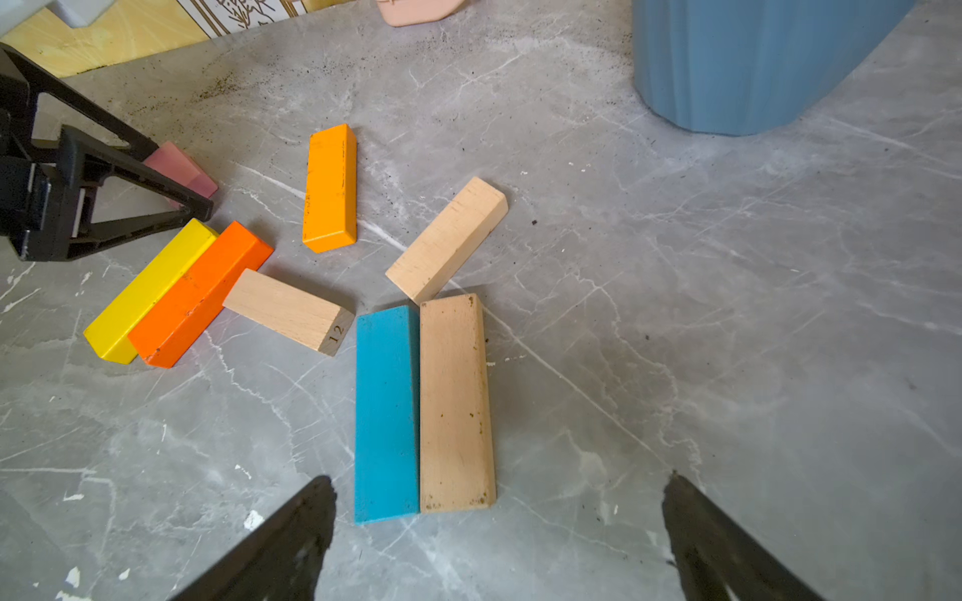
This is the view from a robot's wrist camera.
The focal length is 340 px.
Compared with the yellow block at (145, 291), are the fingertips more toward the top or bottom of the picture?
Bottom.
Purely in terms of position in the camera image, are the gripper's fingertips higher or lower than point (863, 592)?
Higher.
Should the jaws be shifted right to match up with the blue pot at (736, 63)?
Yes.
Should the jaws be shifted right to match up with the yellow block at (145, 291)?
No.
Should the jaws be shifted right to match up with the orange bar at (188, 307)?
No.
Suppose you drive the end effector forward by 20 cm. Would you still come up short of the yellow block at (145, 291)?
No.
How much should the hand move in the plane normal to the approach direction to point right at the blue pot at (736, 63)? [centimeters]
right 10.8, up 11.0
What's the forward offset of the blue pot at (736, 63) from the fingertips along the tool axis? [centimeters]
11.8
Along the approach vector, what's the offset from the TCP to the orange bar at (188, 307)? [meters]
0.116
